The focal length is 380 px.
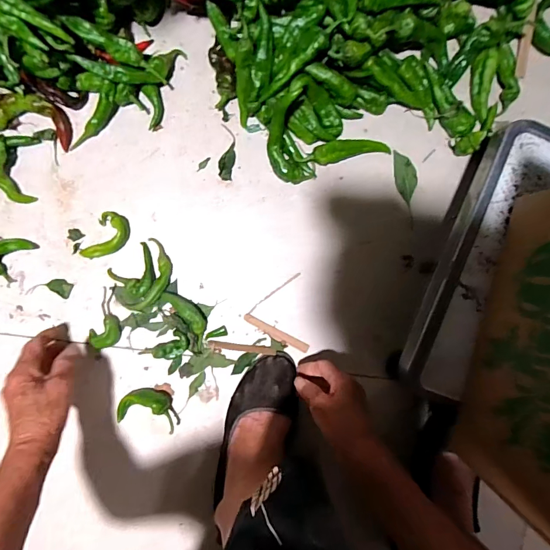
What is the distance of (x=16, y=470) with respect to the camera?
0.35 metres

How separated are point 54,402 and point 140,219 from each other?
23.7cm

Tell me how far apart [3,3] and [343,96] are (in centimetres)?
36.3

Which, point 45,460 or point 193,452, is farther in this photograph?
point 193,452

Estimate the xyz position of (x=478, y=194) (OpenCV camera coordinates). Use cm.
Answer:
(22.9, -9.1, 43.3)

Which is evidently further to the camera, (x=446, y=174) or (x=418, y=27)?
(x=446, y=174)

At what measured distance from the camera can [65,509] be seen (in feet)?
1.71

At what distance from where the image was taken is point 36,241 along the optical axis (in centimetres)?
49.9

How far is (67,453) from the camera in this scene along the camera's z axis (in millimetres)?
513

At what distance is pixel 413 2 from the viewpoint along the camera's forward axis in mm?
451

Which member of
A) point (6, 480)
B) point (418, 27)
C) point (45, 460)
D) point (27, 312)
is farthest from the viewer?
point (27, 312)

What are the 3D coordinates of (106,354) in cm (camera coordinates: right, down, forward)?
(-22.4, 10.6, 51.3)

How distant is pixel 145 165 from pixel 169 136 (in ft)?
0.16

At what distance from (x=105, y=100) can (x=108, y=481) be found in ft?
1.63

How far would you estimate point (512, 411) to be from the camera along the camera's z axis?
35.0 centimetres

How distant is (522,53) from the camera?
503 mm

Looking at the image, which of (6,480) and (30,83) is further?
(30,83)

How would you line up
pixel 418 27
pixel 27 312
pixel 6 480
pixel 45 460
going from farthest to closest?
pixel 27 312 → pixel 418 27 → pixel 45 460 → pixel 6 480

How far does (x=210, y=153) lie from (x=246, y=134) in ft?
0.17

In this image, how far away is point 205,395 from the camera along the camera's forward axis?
0.52 m

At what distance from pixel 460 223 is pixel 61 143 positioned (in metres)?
0.50

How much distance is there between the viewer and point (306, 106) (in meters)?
0.48

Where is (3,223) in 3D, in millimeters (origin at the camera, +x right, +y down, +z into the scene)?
(-352, -67, 498)
